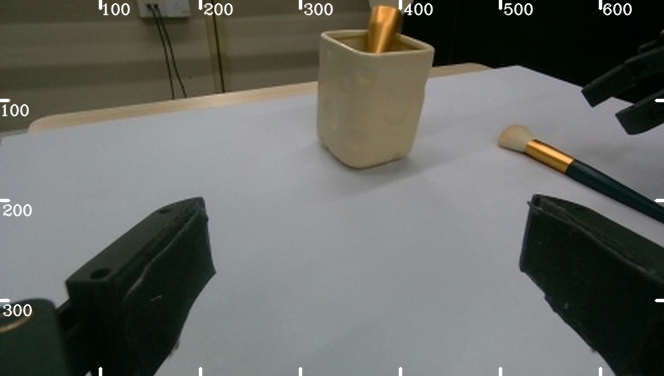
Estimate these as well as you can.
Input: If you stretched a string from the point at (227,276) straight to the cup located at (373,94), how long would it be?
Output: About 7 inches.
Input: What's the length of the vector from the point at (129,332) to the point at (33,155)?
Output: About 14 inches.
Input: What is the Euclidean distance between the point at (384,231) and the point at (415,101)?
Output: About 5 inches.
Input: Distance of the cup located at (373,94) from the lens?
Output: About 11 inches.
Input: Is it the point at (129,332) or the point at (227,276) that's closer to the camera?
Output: The point at (129,332).
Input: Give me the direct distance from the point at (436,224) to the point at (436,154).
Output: About 5 inches.
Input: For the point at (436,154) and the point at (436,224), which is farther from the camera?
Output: The point at (436,154).
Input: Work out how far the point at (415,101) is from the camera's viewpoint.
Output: About 12 inches.
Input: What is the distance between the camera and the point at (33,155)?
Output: About 12 inches.
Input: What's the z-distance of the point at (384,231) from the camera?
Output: About 10 inches.
